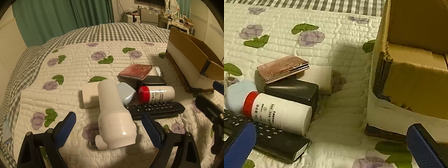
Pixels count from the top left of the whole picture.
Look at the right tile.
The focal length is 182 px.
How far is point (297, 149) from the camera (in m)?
0.15
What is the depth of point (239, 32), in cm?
32.6
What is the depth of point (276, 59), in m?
0.30
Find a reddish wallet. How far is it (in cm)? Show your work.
Location: (284, 69)
Endpoints: (258, 77), (305, 60)
Size in the image = √((305 − 258)² + (77 − 60)²) = 50 px
Real size ≈ 7.2 cm
Distance = focal length × real size / size in the image = 182 × 7.2 / 50 = 26.2 cm
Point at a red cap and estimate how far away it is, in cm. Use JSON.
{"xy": [250, 103], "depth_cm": 19.0}
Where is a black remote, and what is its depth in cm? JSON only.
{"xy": [265, 134], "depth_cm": 16.7}
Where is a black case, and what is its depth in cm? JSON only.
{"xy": [293, 92], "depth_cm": 21.9}
